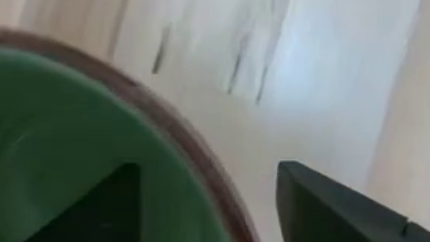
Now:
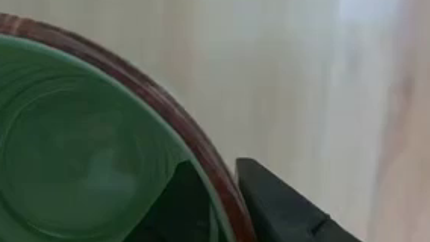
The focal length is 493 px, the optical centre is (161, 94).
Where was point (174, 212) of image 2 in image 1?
on the gripper
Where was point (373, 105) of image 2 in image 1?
out of view
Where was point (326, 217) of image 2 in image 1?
on the gripper
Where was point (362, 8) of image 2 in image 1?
out of view
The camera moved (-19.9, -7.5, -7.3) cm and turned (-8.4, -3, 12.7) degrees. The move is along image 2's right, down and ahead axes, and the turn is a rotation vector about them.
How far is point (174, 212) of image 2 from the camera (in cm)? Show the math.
Match in image 1: it moves with the camera, so can't triangulate
Estimated depth ≈ 7.9 cm
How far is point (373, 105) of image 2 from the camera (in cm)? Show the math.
Match in image 1: out of view, so can't triangulate
Estimated depth ≈ 23.7 cm
